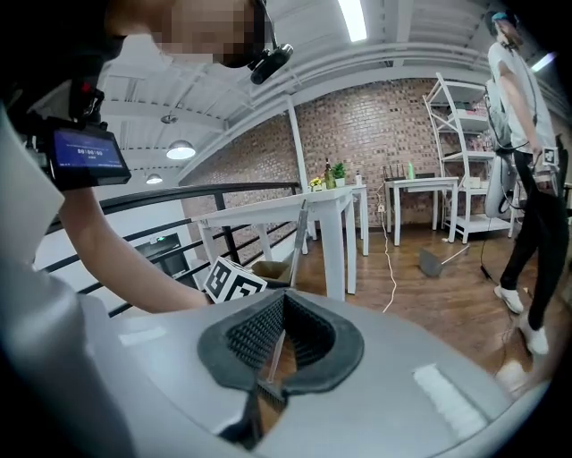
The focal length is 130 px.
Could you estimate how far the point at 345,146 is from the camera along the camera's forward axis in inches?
70.17

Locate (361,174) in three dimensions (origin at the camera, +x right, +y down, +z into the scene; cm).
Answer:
(113.2, -78.7, 179.8)

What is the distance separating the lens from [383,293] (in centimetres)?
78.3

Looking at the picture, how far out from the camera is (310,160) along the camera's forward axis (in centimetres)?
210.9

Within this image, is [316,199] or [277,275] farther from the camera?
[277,275]

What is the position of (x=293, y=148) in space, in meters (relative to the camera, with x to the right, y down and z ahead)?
(0.139, -1.405, 2.191)

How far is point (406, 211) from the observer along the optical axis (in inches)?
63.02

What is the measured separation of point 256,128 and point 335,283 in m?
3.120

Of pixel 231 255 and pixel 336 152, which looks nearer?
pixel 231 255

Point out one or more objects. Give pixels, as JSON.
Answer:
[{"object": "handle", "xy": [300, 224]}]

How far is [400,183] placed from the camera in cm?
114.2

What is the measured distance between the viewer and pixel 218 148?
120.78 inches

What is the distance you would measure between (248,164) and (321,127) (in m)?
1.684

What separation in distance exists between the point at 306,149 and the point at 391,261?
2038 millimetres

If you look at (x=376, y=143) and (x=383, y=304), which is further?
(x=376, y=143)

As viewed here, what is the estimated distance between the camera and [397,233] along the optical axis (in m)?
1.312

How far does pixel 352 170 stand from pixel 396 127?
0.936m

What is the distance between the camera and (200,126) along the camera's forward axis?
2201 millimetres
